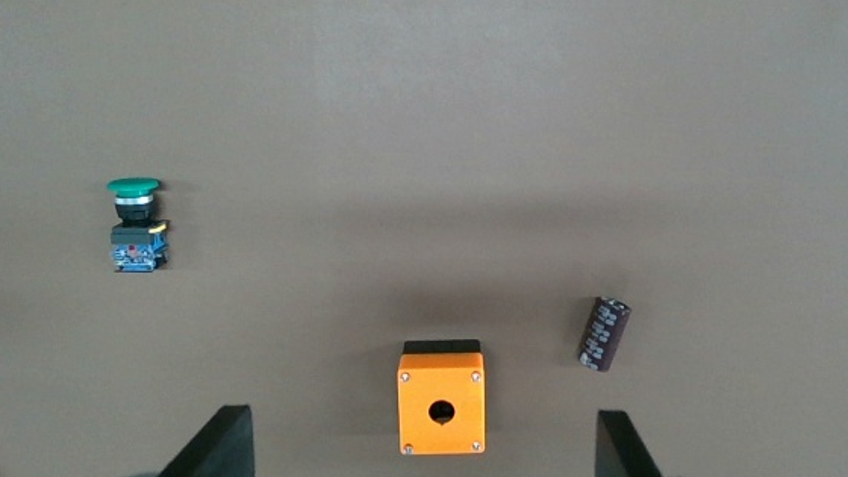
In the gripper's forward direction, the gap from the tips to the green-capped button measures 33 centimetres.
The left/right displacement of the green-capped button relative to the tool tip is 27 centimetres to the left.
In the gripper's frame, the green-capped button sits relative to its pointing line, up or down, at 4 centimetres up.
